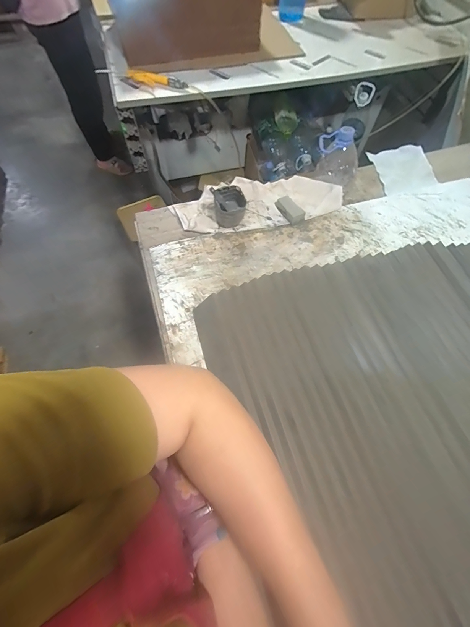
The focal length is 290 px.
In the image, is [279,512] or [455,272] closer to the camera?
[279,512]

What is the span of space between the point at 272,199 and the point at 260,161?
989 mm

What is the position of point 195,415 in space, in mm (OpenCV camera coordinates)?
(-32, 83, 233)

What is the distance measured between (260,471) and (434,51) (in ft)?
5.43

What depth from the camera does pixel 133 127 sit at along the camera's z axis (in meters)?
1.04

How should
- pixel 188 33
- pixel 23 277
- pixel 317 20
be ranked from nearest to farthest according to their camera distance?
pixel 188 33, pixel 317 20, pixel 23 277

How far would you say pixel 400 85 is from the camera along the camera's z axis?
1.44 metres

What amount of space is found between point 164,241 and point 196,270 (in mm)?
107

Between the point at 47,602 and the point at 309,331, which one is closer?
the point at 47,602

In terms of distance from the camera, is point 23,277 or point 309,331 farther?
point 23,277

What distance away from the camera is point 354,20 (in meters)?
1.21

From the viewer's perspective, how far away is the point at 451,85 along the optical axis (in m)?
1.21

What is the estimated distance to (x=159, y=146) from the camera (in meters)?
1.42

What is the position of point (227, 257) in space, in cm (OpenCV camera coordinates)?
(-1.6, -11.9, 61.1)

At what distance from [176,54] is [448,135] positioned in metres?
1.15

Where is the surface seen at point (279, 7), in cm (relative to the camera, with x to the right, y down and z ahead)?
(18.2, -126.3, 119.0)

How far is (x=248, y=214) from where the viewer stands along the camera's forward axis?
0.67 m

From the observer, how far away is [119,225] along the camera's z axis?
186.2 centimetres

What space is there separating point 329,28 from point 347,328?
1.45m

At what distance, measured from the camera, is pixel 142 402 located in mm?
201

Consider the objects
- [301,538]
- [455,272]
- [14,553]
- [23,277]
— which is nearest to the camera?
[14,553]

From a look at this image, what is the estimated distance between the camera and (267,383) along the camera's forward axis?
45.6cm

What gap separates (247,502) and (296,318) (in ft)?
1.10
